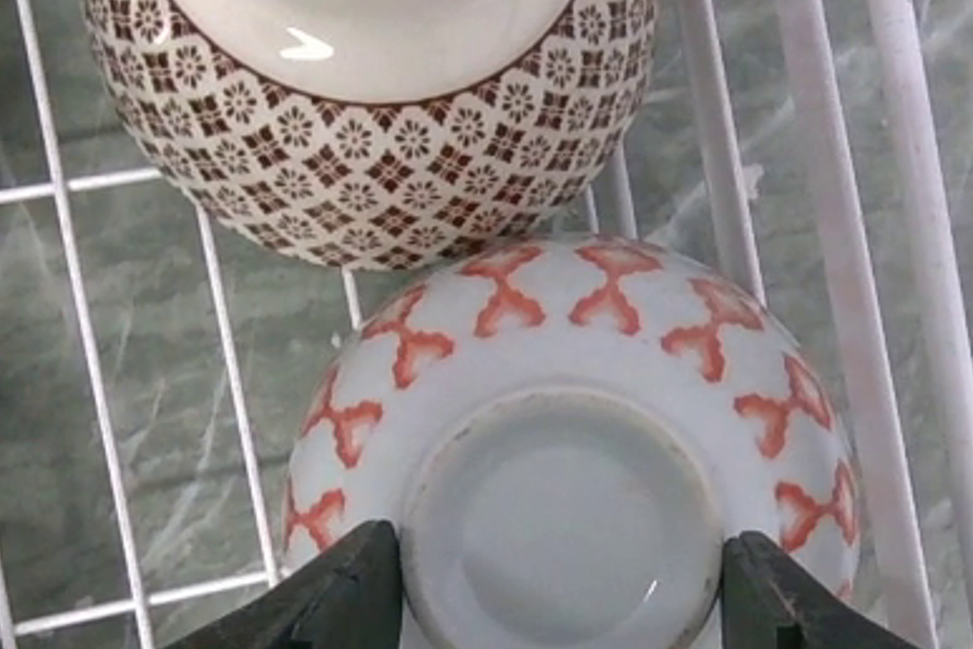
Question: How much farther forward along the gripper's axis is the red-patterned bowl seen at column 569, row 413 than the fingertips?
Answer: 1.3 centimeters

